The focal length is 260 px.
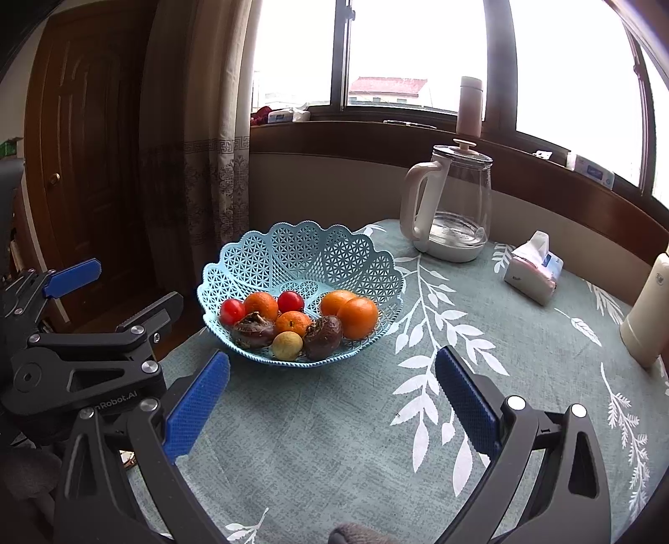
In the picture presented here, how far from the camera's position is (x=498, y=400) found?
0.224 feet

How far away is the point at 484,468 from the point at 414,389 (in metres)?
0.106

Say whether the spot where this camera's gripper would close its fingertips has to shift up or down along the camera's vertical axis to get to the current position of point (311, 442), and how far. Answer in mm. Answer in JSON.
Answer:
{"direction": "down", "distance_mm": 95}

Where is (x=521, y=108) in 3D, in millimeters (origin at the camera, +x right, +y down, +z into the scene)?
(542, -482, 468)

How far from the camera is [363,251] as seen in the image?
1.075ft

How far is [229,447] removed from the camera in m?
0.158

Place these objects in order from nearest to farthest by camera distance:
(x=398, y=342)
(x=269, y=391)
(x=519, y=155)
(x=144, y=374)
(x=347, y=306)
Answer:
(x=144, y=374) < (x=269, y=391) < (x=347, y=306) < (x=398, y=342) < (x=519, y=155)

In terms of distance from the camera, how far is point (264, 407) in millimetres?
193

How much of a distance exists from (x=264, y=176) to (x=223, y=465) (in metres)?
0.940

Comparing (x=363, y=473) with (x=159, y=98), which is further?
(x=159, y=98)

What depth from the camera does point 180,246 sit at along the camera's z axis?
1223mm

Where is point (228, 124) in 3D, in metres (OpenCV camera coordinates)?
(-0.357, -0.516, 0.720)

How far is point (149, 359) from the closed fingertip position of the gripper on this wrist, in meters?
0.092

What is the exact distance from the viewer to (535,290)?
322 millimetres

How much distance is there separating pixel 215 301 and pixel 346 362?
0.152 metres

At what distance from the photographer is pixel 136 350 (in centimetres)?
8.9

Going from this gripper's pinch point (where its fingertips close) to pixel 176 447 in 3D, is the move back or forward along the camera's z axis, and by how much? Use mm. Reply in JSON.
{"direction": "back", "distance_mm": 71}

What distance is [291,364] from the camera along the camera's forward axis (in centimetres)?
18.3

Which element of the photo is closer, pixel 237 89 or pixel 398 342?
pixel 398 342

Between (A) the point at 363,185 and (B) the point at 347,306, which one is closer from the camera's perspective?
(B) the point at 347,306

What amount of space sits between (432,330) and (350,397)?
0.426 feet

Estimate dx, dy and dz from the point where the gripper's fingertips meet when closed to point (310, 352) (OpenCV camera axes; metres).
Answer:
(-0.020, 0.028, 0.083)

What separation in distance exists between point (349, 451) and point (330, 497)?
0.043 m

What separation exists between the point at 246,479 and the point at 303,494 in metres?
0.044

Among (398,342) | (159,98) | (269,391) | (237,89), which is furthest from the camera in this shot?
(159,98)

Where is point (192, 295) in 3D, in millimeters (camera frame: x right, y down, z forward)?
(-841, 115, 1381)

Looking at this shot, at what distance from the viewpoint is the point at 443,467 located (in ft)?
0.494
